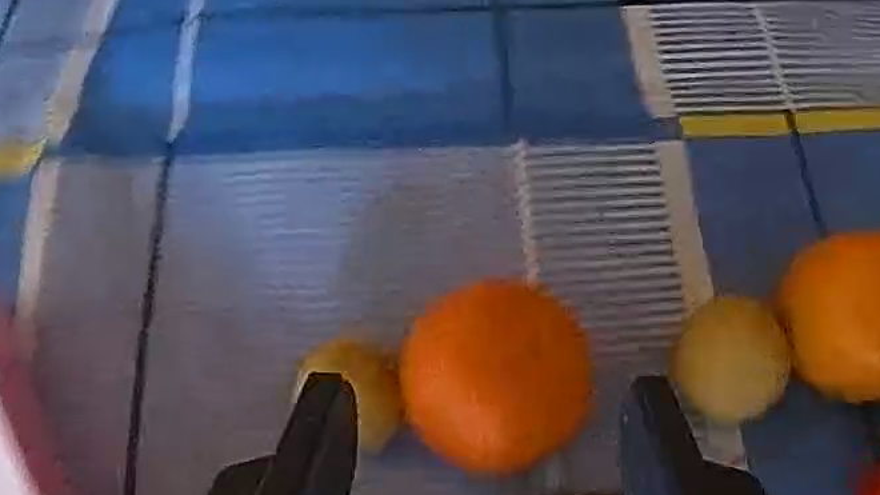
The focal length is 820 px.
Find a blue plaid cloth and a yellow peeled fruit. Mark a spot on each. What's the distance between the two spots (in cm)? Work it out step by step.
Blue plaid cloth: at (307, 48), depth ≈ 23.4 cm
Yellow peeled fruit: at (730, 367), depth ≈ 16.4 cm
Gap in the image plane ≈ 12.9 cm
Depth gap = 23.4 - 16.4 = 7.0 cm
Straight-line distance = sqrt(gap in the image plane^2 + depth gap^2) = sqrt(12.9^2 + 7.0^2) = 14.7 cm
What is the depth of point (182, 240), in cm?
20.0
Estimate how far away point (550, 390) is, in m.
0.153
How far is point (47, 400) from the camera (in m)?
0.177
